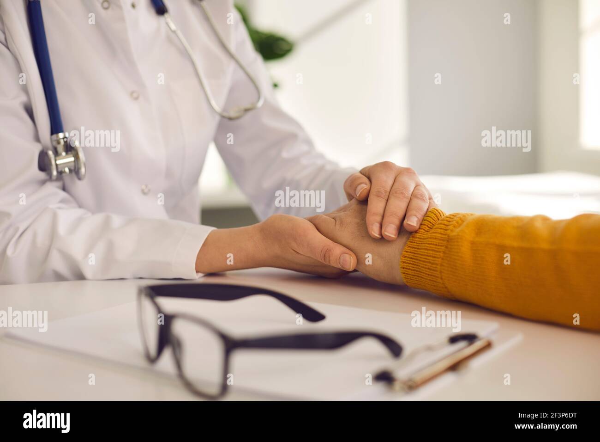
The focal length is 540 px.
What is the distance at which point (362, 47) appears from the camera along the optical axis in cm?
332

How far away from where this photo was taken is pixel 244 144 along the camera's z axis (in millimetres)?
1228

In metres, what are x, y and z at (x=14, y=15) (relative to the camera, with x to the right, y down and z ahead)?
(-0.43, -0.31, 0.81)

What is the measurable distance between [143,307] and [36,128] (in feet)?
1.72

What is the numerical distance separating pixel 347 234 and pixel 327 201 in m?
0.32

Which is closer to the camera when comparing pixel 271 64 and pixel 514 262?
pixel 514 262

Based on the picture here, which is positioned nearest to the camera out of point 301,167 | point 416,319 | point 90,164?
point 416,319

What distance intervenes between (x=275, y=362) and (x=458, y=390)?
0.40 feet

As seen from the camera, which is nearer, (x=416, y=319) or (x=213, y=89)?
(x=416, y=319)

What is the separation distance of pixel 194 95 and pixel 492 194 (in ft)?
2.06

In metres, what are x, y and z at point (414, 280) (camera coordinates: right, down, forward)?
(0.12, 0.06, 0.58)

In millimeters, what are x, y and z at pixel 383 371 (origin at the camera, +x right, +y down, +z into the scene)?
(52, 94, 337)

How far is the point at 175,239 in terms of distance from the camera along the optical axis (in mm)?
712

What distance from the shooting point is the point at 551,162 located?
296 cm

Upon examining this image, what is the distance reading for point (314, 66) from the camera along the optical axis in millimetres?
3326

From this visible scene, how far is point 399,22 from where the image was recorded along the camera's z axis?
10.9 feet

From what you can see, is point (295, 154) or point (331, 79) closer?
point (295, 154)

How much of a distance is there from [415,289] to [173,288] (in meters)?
0.30

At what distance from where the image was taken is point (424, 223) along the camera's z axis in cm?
60

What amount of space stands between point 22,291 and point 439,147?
2986 mm

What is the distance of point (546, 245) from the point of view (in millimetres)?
468

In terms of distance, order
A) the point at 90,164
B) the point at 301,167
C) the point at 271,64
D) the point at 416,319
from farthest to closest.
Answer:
the point at 271,64
the point at 301,167
the point at 90,164
the point at 416,319

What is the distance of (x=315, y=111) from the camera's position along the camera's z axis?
333 centimetres
